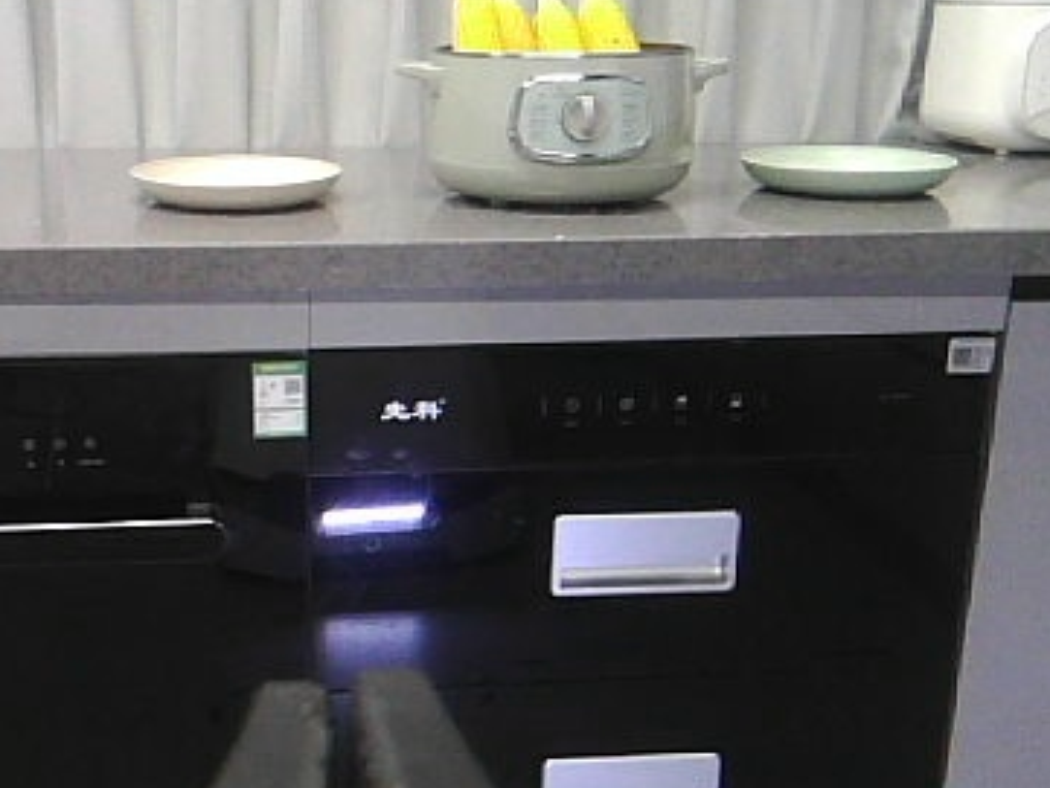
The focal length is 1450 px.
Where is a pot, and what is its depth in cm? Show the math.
Pixel: (525, 126)
Endpoints: (426, 126), (694, 122)
Size in pixels = sqrt((694 - 426)^2 + (126 - 122)^2) = 268 px
Actual size ≈ 23.2 cm
Depth = focal length * actual size / size in pixels = 1450 * 23.2 / 268 = 125.5 cm
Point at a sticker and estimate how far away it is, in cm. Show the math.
Pixel: (280, 385)
Endpoints: (279, 362), (279, 437)
Size in pixels = 437 - 362 = 75 px
Actual size ≈ 6.2 cm
Depth = focal length * actual size / size in pixels = 1450 * 6.2 / 75 = 119.9 cm
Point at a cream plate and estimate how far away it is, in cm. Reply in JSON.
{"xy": [769, 167], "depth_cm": 134.2}
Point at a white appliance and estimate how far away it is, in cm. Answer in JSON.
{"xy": [1036, 65], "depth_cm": 155.3}
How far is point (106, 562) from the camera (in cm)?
119.0
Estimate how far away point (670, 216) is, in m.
1.242
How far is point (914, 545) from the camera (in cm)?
126.1
